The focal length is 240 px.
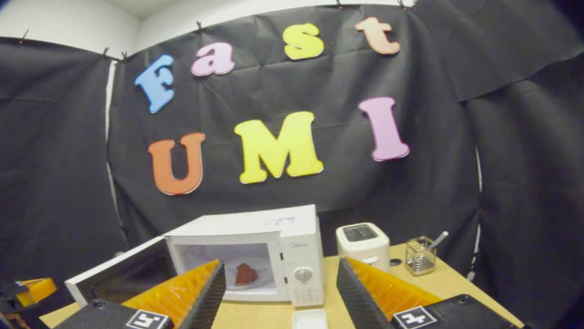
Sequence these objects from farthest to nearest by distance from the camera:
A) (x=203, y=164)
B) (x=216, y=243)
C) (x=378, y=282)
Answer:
1. (x=203, y=164)
2. (x=216, y=243)
3. (x=378, y=282)

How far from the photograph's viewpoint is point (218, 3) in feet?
3.68

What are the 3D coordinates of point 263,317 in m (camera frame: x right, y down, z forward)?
(-0.061, 0.428, 0.444)

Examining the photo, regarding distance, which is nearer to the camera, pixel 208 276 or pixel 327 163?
pixel 208 276

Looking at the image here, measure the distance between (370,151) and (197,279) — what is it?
897 millimetres

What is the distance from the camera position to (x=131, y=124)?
97.8 cm

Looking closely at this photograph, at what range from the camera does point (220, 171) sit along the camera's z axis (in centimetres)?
96.4

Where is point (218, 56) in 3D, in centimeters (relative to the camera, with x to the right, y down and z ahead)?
(-35.5, -62.1, 99.4)

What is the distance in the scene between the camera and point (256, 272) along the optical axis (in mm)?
633

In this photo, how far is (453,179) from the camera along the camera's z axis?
84.0cm

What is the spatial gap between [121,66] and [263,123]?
1.04 metres

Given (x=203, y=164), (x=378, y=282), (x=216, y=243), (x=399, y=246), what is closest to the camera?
(x=378, y=282)

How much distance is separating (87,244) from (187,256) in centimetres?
71.3

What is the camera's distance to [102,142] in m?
0.92

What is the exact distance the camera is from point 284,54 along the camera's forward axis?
0.97m

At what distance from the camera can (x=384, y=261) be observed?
0.50 metres

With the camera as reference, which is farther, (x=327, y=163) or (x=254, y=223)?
(x=327, y=163)

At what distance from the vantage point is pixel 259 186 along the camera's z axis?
3.115 ft

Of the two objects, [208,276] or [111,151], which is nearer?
[208,276]

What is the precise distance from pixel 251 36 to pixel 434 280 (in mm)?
1366

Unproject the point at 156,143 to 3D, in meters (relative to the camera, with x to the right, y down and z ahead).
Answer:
(-0.657, -0.121, 0.971)

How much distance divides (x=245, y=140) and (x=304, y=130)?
262 millimetres

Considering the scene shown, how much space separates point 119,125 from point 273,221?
1037mm
